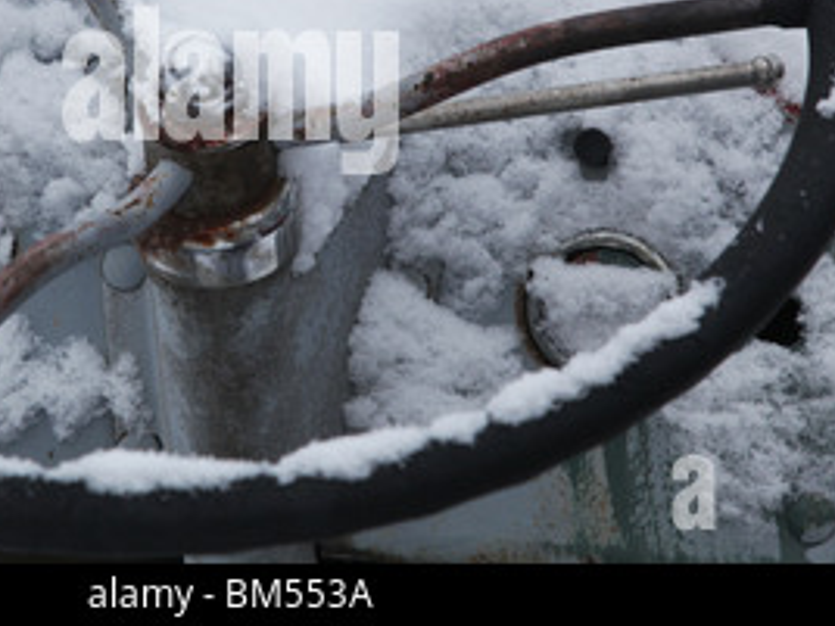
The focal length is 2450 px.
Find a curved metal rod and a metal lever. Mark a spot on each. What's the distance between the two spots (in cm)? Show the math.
Curved metal rod: at (574, 45), depth ~ 74.8 cm
Metal lever: at (593, 94), depth ~ 79.8 cm
Offset in the image plane ~ 2.0 cm
Depth offset = 79.8 - 74.8 = 5.0 cm
Straight-line distance = sqrt(offset in the image plane**2 + depth offset**2) = sqrt(2.0**2 + 5.0**2) = 5.4 cm
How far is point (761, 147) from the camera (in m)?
0.902
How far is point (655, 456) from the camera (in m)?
0.891
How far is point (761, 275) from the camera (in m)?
0.672
